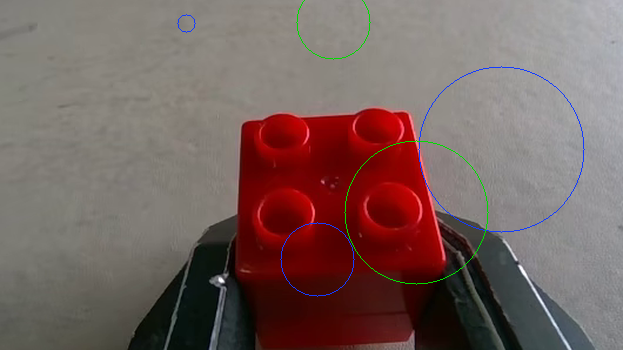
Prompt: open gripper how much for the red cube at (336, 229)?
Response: 3.1 cm

